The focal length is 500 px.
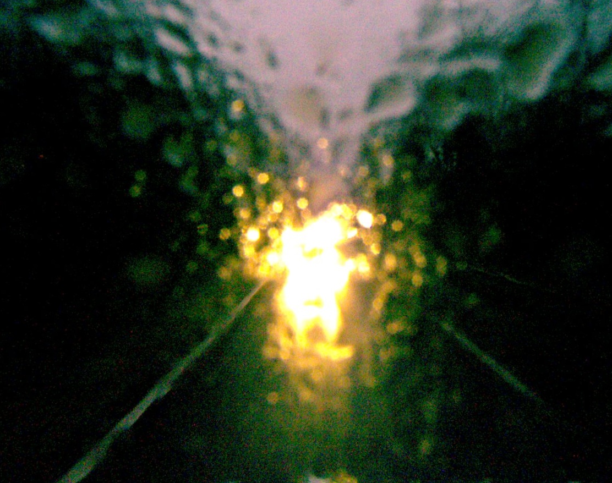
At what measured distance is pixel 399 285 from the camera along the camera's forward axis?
12709 millimetres

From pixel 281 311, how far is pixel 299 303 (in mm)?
901

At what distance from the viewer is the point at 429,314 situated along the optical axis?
8827mm

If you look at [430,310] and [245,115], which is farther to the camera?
[245,115]

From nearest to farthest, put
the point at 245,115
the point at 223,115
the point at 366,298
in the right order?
the point at 366,298, the point at 223,115, the point at 245,115

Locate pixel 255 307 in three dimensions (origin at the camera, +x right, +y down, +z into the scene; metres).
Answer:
(-1.02, 1.33, 10.12)

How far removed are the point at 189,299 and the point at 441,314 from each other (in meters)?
6.30

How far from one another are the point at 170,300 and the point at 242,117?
52.2m

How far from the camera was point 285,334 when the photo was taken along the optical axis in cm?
765

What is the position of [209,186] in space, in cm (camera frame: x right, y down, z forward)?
(-873, -504, 4563)

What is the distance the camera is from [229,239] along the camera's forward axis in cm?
4566

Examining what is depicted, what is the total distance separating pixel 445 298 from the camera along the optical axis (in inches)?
419

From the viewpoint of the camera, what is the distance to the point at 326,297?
1106cm

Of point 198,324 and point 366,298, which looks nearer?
point 198,324

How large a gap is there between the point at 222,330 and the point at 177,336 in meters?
0.74

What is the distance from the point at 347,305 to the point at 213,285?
6.10 metres

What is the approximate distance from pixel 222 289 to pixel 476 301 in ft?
22.8

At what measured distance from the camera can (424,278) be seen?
47.2 feet

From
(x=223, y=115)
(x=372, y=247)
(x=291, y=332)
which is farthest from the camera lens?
(x=223, y=115)

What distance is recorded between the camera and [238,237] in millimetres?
50516

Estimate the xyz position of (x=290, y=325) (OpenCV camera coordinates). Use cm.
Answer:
(-25, 136, 812)

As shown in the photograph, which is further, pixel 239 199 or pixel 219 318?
pixel 239 199

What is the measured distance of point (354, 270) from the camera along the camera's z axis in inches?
662
